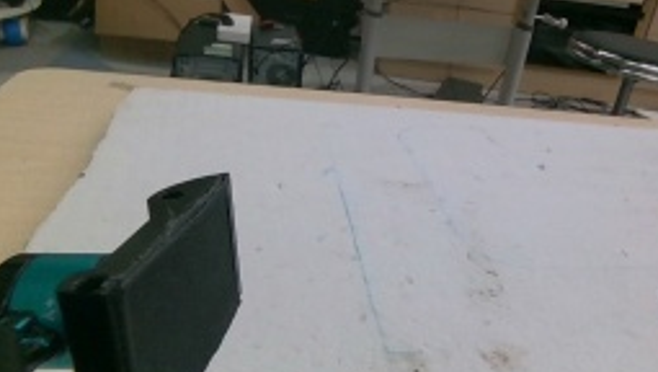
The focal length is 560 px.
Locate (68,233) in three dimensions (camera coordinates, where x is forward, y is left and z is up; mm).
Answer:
(259, 112, -21)

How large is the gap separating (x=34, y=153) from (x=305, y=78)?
2.273 meters

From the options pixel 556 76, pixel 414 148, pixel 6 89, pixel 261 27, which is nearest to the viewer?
pixel 414 148

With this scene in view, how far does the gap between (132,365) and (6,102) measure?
0.418 meters

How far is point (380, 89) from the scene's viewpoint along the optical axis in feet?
8.577

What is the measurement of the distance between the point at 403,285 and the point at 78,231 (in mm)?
145

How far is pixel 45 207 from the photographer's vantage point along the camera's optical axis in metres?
0.309

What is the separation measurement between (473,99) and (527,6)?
596 mm

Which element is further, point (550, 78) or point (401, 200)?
point (550, 78)

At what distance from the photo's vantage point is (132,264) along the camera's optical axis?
0.070 m

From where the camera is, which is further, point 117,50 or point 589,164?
point 117,50

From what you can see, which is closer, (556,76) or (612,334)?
(612,334)

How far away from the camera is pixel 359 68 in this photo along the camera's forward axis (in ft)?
6.372

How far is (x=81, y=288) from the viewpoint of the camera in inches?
2.64

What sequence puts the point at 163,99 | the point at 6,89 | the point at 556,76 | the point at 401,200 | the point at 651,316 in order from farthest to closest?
1. the point at 556,76
2. the point at 6,89
3. the point at 163,99
4. the point at 401,200
5. the point at 651,316

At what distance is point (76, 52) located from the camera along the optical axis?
8.285 feet

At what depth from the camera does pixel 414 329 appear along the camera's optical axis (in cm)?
22.1

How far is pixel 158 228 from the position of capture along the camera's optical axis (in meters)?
0.081

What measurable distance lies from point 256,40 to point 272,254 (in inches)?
62.27

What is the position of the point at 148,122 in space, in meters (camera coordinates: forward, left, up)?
(0.370, 0.113, 0.040)

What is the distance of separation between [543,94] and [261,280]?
2.878m

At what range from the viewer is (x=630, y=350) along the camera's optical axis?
21.8 centimetres

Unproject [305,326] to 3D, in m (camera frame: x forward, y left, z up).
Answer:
(0.218, 0.008, -0.054)
